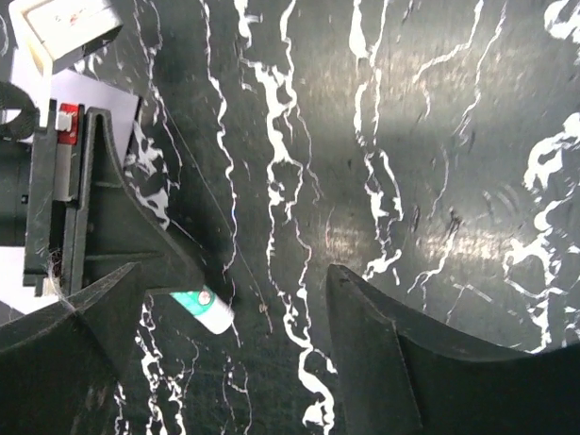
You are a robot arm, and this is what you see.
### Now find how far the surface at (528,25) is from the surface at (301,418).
29.1 cm or so.

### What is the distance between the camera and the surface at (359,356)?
10.2 cm or so.

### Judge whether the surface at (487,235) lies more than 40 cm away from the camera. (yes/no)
No.

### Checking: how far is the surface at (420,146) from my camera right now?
24.9 cm from the camera.

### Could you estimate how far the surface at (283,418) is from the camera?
Around 31.3 cm.

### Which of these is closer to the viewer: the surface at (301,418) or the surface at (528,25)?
Closer: the surface at (528,25)

